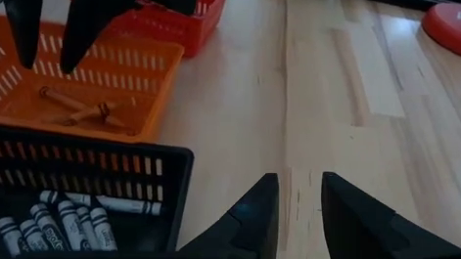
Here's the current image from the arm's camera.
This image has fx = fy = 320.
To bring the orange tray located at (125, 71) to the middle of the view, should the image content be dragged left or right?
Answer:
Right
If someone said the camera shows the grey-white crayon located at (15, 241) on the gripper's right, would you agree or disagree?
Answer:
Disagree
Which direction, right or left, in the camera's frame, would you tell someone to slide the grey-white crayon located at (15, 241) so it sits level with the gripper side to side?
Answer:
Right
